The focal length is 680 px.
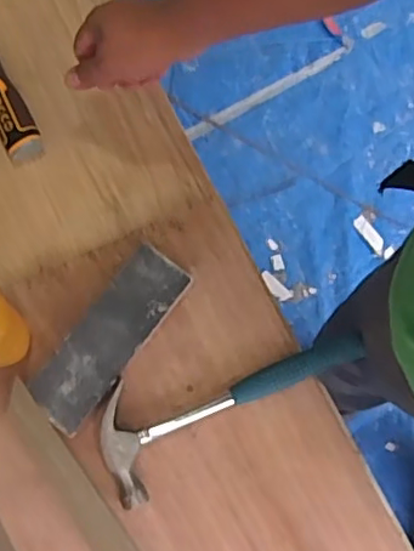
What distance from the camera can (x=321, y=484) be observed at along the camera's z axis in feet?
2.04

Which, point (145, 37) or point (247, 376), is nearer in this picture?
point (145, 37)

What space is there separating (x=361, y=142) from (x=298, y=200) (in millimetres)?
189

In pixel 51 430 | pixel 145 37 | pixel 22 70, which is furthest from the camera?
pixel 22 70

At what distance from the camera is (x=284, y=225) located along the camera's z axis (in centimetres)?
129.0

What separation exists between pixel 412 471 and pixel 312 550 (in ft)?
2.20

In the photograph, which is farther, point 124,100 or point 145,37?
point 124,100

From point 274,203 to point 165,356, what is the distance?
72.7 centimetres

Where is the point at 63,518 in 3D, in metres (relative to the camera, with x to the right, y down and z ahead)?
(-0.121, 0.201, 0.584)

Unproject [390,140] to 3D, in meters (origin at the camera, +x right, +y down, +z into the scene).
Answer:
(0.362, -0.275, 1.388)

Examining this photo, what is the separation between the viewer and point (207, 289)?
0.65 m

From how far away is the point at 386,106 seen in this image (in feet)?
4.63

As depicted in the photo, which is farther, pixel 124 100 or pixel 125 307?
pixel 124 100

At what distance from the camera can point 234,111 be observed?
1349 mm

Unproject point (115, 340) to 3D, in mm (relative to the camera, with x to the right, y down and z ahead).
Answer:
(-82, 56, 606)

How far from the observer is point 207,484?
1.978 ft

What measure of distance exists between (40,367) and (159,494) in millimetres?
149

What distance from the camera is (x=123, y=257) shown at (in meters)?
0.64

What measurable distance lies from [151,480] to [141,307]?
145mm

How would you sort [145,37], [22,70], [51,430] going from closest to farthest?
1. [145,37]
2. [51,430]
3. [22,70]

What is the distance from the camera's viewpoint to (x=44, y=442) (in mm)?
586

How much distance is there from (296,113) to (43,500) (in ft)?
3.27

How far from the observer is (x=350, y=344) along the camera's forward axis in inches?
24.71
